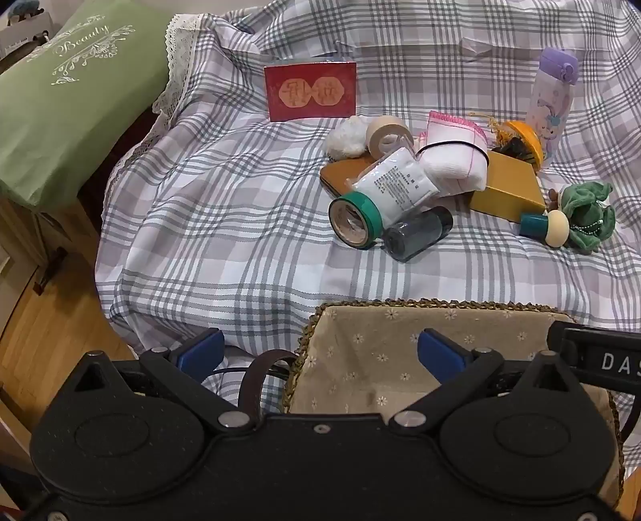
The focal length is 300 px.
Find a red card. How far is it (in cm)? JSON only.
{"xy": [310, 91], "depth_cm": 40.6}
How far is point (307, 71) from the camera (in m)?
0.38
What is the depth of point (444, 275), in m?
0.23
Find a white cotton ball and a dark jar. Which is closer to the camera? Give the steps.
White cotton ball: at (346, 138), depth ≈ 31.2 cm
Dark jar: at (416, 235), depth ≈ 23.7 cm
Compare the depths: 23.7 < 31.2
Closer to the camera: dark jar
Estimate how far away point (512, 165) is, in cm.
28.8
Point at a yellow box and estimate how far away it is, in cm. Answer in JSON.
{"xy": [506, 188], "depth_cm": 26.1}
